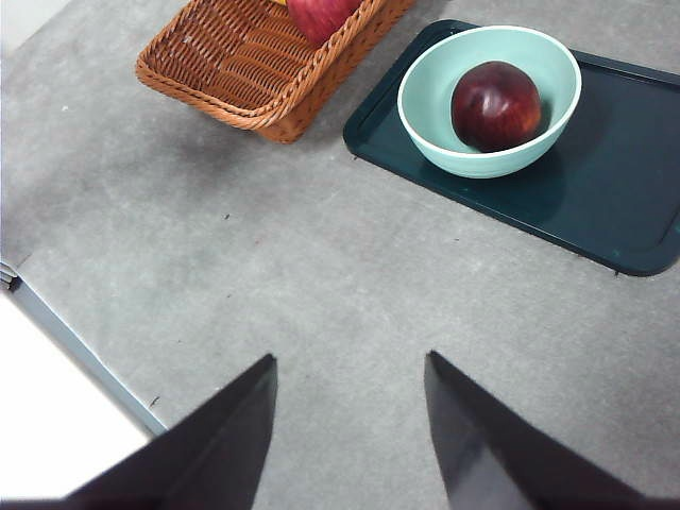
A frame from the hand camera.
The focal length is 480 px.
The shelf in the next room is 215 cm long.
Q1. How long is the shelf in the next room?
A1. The shelf in the next room is 215 cm long.

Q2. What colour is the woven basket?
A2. The woven basket is orange-brown.

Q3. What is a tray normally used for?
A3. Carrying or holding items.

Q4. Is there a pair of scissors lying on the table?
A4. No, there are no scissors on the table.

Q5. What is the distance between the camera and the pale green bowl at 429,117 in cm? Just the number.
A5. 36.7

